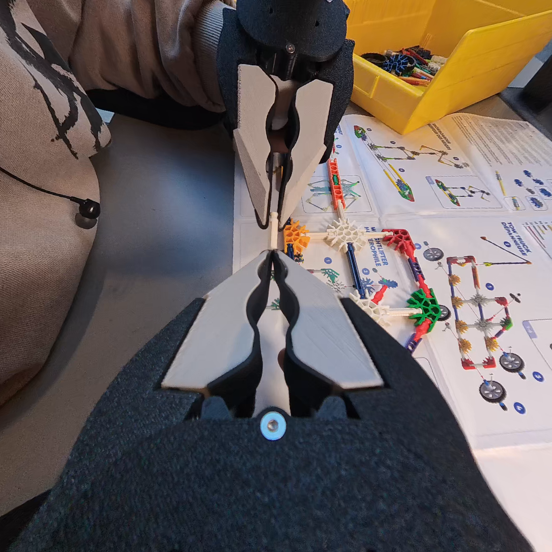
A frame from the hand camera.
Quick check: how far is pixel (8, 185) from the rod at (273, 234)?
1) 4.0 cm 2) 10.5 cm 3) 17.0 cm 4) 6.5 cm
3
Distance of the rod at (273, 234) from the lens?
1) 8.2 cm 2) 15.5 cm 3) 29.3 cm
2
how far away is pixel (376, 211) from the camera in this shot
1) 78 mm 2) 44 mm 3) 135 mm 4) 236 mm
4
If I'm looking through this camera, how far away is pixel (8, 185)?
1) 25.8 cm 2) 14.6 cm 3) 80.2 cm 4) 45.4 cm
2
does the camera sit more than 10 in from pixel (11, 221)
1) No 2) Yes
1
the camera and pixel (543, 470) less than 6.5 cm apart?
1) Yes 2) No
2
